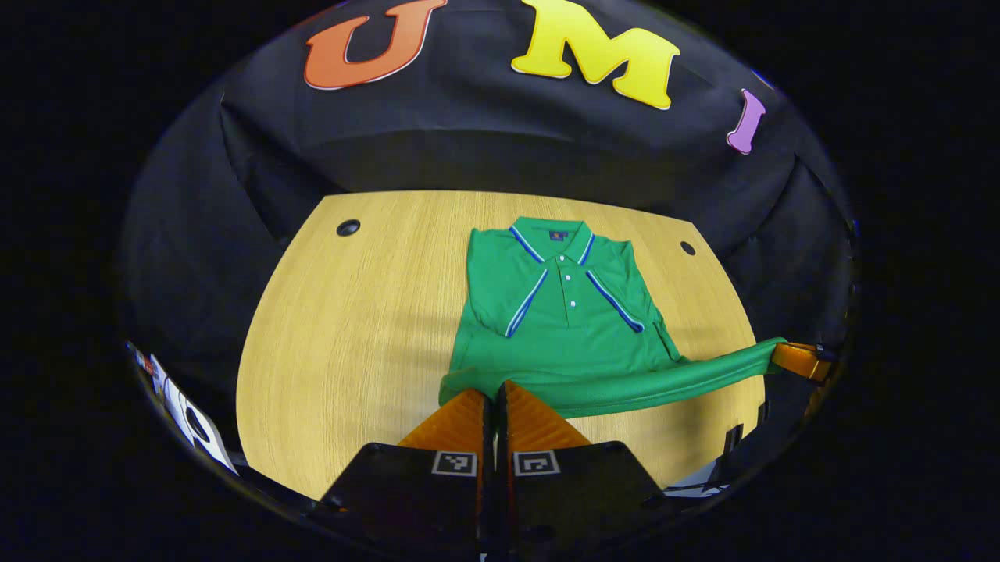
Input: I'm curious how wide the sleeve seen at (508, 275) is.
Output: Maybe 0.124m.
